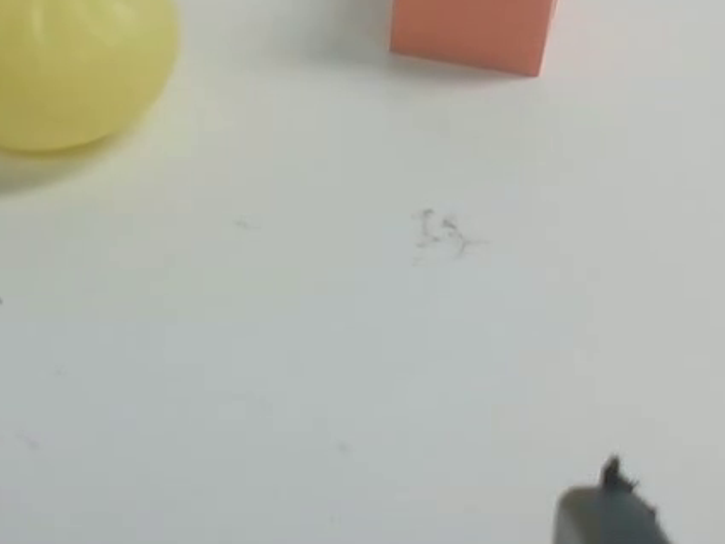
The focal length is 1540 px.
the surface at 406,60 z-depth:
36.5 centimetres
the surface at 120,254 camera range:
31.6 centimetres
the surface at 195,474-the surface at 333,2 closer to camera:
the surface at 195,474
measured distance the surface at 127,376 to the surface at 690,302:
11.1 centimetres
distance from camera to the surface at 127,376:
29.2 centimetres
distance camera to the surface at 99,403:
28.8 centimetres
est. distance the surface at 406,60 to the surface at 99,403:
12.3 centimetres
